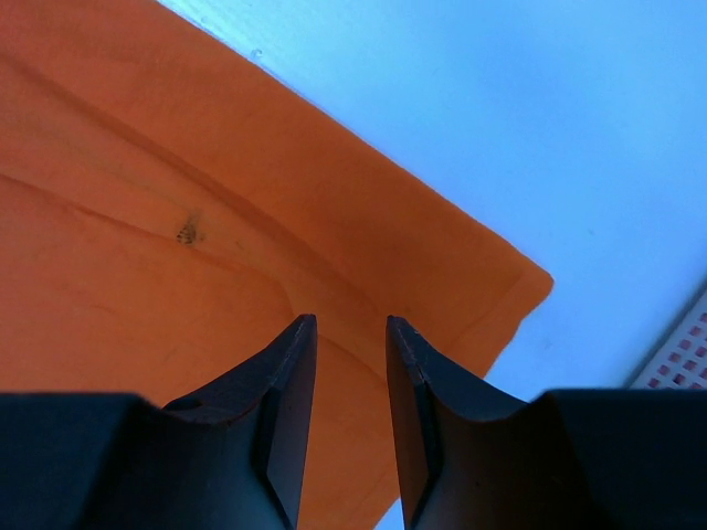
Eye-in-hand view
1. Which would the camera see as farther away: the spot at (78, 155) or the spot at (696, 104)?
spot at (696, 104)
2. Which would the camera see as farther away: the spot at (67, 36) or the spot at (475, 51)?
spot at (475, 51)
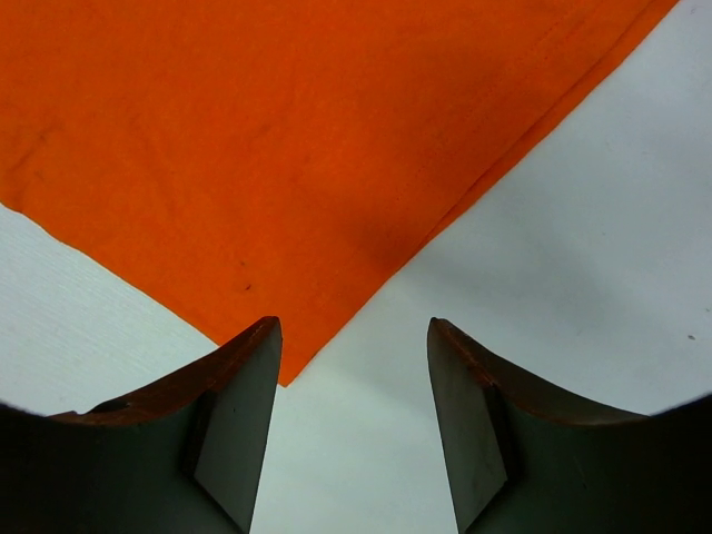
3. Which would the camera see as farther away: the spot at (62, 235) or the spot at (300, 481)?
spot at (300, 481)
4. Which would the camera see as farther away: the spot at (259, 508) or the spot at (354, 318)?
spot at (259, 508)
